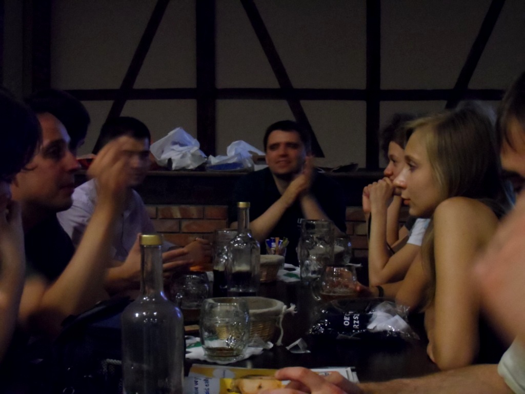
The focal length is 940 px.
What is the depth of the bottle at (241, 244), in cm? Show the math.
Edges: (243, 201), (243, 296)
Actual span ≈ 26.0 cm
Apparent span = 296 - 201 = 95 px
Distance from the camera = focal length * actual span / apparent span = 940 * 26.0 / 95 = 257.3 cm
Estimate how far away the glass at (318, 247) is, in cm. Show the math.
Edges: (313, 219), (311, 282)
Actual span ≈ 19.6 cm
Apparent span = sqrt((313 - 311)^2 + (282 - 219)^2) = 63 px
Distance from the camera = focal length * actual span / apparent span = 940 * 19.6 / 63 = 292.4 cm
